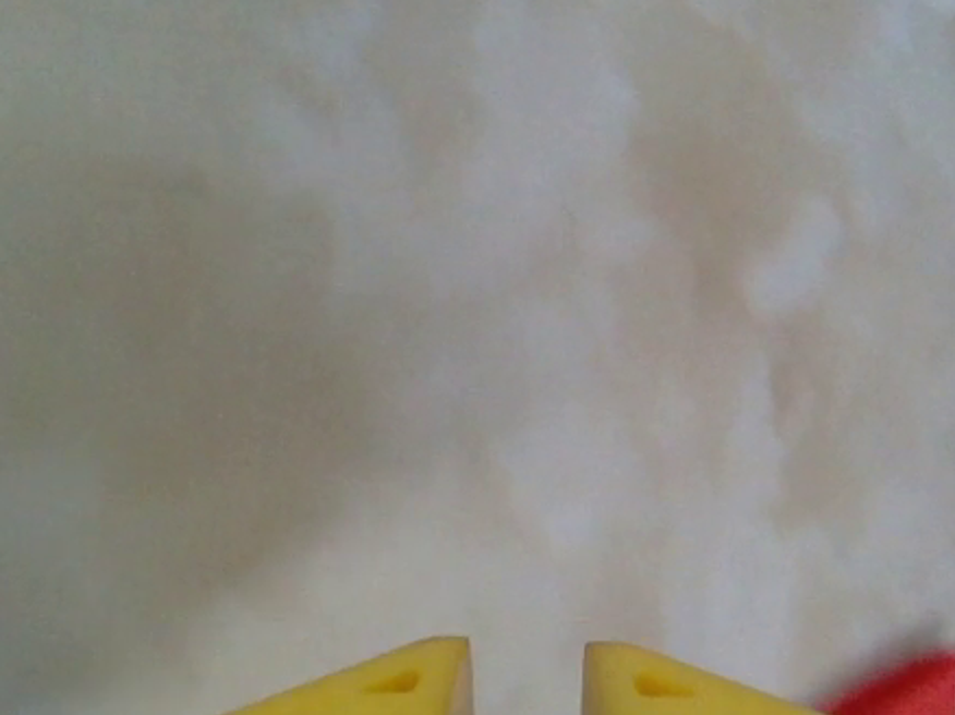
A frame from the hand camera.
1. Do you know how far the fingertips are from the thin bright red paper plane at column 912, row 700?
11.7 cm
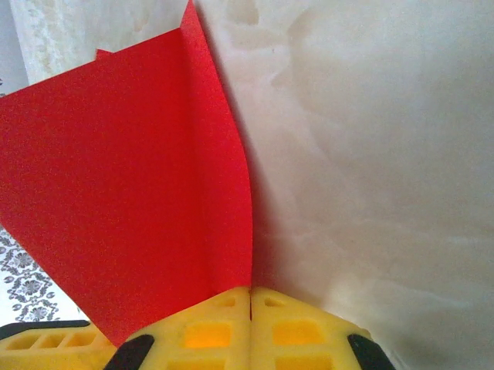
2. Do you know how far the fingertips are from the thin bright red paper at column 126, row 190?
5.5 cm
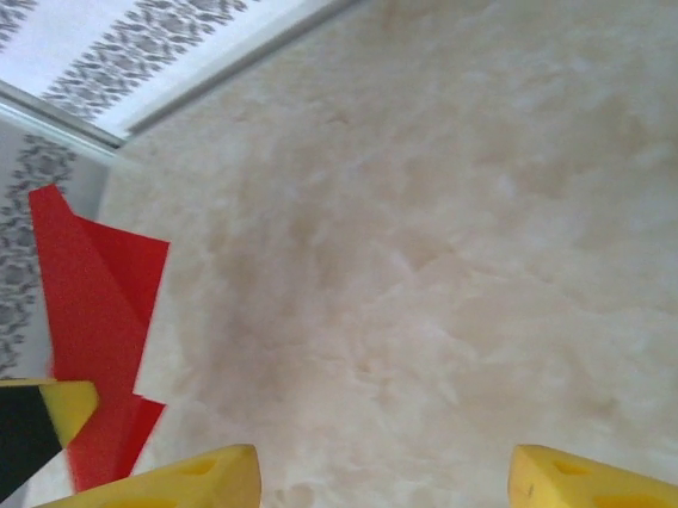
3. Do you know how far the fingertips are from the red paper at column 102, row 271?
25.5 cm
